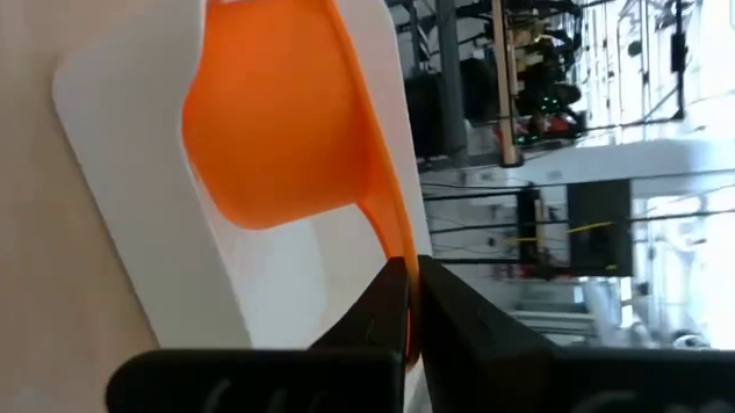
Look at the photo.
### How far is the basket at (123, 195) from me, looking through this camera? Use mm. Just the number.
128

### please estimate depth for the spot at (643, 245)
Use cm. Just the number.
331.0

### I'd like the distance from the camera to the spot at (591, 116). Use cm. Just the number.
319.8

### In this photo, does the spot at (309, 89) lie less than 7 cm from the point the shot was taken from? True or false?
false

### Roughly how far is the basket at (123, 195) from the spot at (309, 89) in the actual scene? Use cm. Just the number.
7.6

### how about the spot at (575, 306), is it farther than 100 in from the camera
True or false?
true

